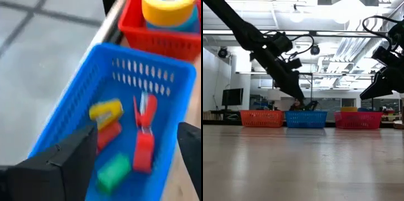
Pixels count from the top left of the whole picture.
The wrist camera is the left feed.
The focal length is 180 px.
Give the along-axis distance from the fingertip plane to the yellow stapler seen at (106,112).
A: 3.3 inches
B: 1.6 inches
C: 14.9 inches
D: 7.0 inches
-> A
With depth held fixed, what translation aligns the gripper with the red stapler seen at (144,134)?
A: right: 0.5 inches and up: 1.4 inches
B: right: 0.5 inches and down: 1.4 inches
-> B
Approach-axis distance from fingertips to the blue bin seen at (177,66), please.
A: 3.1 inches
B: 1.5 inches
-> A
Estimate the left/right move needed to align the gripper with the red bin seen at (166,41).
A: right: 1.6 inches
B: left: 1.6 inches
-> A
From the wrist cam's point of view, where is the green stapler seen at (114,171) relative to the gripper's aim, horizontally and vertically?
A: left: 0.7 inches and up: 2.5 inches
B: left: 0.7 inches and down: 2.5 inches
-> B
The gripper must shift which way to line up with the blue bin seen at (177,66), left or right?
A: right
B: left
-> A
Do you need to move left to be aligned with the yellow stapler seen at (106,112)?
A: Yes
B: No
-> A
